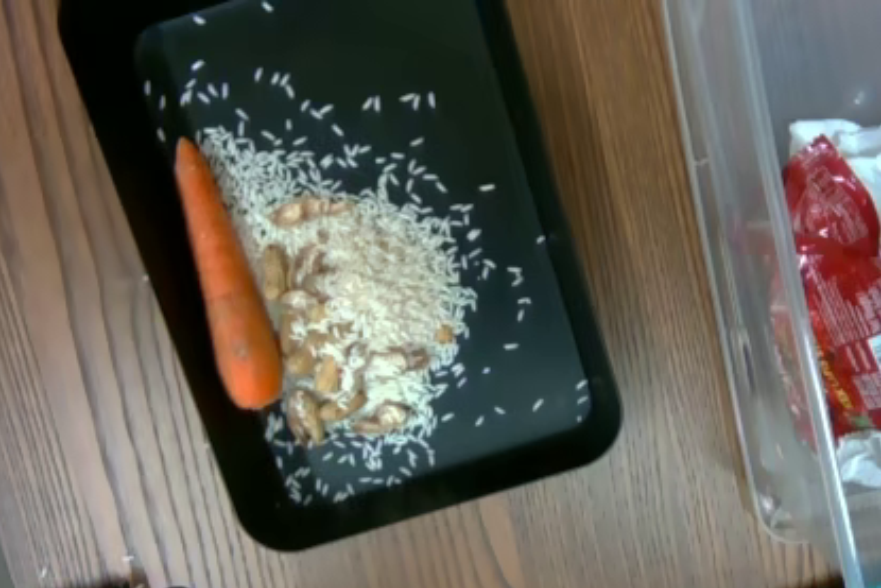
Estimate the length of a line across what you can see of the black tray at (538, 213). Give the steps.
Physical span ≈ 19.4 cm
Edges: (154, 284), (547, 167)
Span in pixels = √((547 - 154)² + (284 - 167)²) = 410 px
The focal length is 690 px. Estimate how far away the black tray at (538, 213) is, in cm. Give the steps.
Distance from the camera = focal length × physical span / span in pixels = 690 × 19.4 / 410 = 32.6 cm
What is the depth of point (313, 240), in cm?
33.5
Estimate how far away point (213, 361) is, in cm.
33.0
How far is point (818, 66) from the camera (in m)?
0.338
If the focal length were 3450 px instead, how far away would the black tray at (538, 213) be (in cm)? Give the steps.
Distance from the camera = focal length × physical span / span in pixels = 3450 × 19.4 / 410 = 163.2 cm
